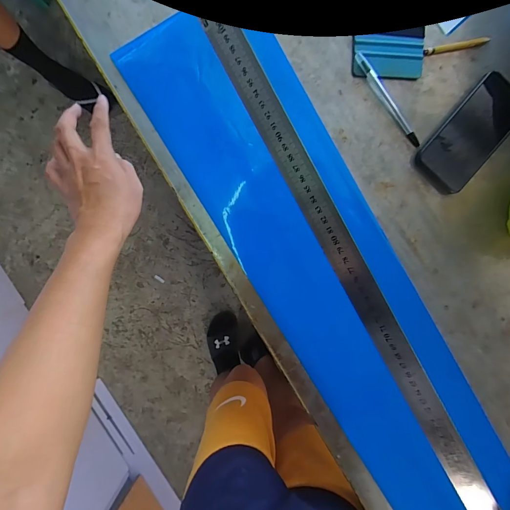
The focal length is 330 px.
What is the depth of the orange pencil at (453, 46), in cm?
45.0
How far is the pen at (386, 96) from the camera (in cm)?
44.5
